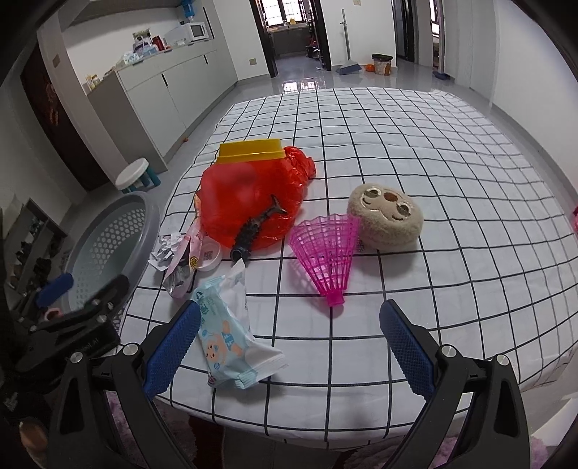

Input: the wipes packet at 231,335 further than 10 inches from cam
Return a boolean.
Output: false
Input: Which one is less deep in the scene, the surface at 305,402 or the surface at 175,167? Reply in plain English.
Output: Of the surface at 305,402 and the surface at 175,167, the shallower in depth is the surface at 305,402.
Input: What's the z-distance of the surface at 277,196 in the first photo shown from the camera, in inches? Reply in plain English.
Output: The distance between the camera and the surface at 277,196 in the first photo shown comes out to 9 inches.
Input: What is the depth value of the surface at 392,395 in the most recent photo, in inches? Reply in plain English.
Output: Relative to the camera, the surface at 392,395 in the most recent photo sits at a depth of 5 inches.
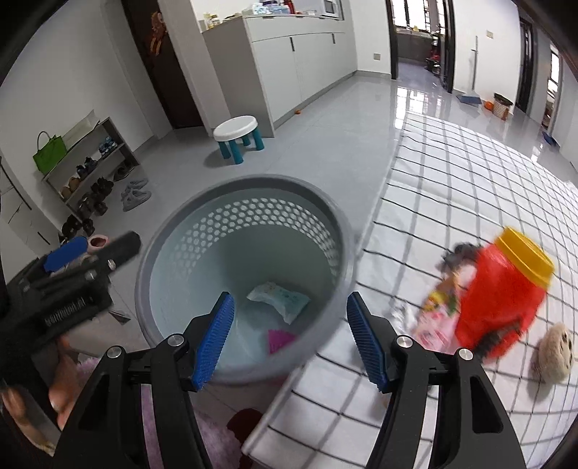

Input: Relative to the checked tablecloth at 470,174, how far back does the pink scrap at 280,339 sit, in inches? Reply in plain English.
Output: The front-to-back separation from the checked tablecloth at 470,174 back to the pink scrap at 280,339 is 5 inches.
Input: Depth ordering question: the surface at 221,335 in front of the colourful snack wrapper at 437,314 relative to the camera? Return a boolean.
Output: true
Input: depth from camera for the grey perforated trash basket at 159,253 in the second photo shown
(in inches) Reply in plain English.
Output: Seen from the camera, the grey perforated trash basket at 159,253 in the second photo shown lies at a depth of 11 inches.
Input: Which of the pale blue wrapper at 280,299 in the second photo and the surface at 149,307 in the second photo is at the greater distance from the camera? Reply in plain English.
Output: From the camera's viewpoint, the farther of the pale blue wrapper at 280,299 in the second photo and the surface at 149,307 in the second photo is the pale blue wrapper at 280,299 in the second photo.
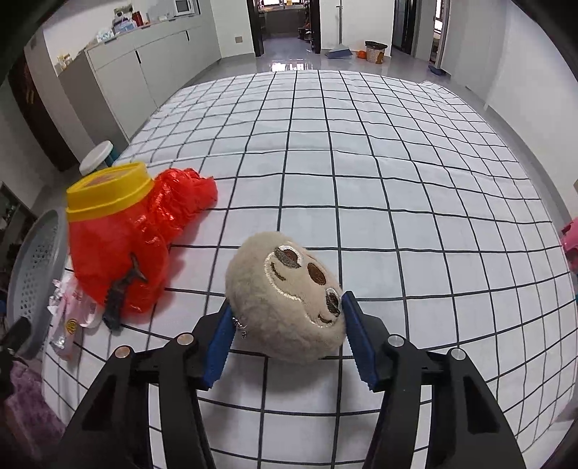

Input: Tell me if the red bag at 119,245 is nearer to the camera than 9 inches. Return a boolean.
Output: true
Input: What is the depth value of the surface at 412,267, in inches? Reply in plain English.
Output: Along the camera's viewing axis, the surface at 412,267 is 6 inches out.
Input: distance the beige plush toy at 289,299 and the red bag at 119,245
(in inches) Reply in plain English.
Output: Straight-line distance, the beige plush toy at 289,299 to the red bag at 119,245: 5 inches.
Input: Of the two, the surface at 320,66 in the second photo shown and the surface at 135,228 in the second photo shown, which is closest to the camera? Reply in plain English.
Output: Of the two, the surface at 320,66 in the second photo shown and the surface at 135,228 in the second photo shown, the one nearest the camera is the surface at 135,228 in the second photo shown.
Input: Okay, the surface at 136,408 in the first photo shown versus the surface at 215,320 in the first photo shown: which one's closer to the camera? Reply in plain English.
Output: For the surface at 136,408 in the first photo shown versus the surface at 215,320 in the first photo shown, closer to the camera is the surface at 136,408 in the first photo shown.
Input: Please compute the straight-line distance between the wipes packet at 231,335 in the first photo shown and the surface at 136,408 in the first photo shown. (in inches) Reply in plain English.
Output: Between the wipes packet at 231,335 in the first photo shown and the surface at 136,408 in the first photo shown, the distance is 4 inches.
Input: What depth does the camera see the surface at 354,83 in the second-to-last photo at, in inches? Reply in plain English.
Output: The depth of the surface at 354,83 in the second-to-last photo is 74 inches.
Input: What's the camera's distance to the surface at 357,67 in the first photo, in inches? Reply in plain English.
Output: The surface at 357,67 in the first photo lies at roughly 77 inches from the camera.
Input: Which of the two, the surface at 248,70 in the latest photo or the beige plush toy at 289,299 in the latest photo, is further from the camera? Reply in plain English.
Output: As for the surface at 248,70 in the latest photo and the beige plush toy at 289,299 in the latest photo, the farther away is the surface at 248,70 in the latest photo.
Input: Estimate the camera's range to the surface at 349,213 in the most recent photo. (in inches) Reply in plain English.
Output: The distance between the lens and the surface at 349,213 in the most recent photo is 7 inches.
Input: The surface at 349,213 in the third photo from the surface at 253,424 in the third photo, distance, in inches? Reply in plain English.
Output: The real-world distance between the surface at 349,213 in the third photo and the surface at 253,424 in the third photo is approximately 7 inches.
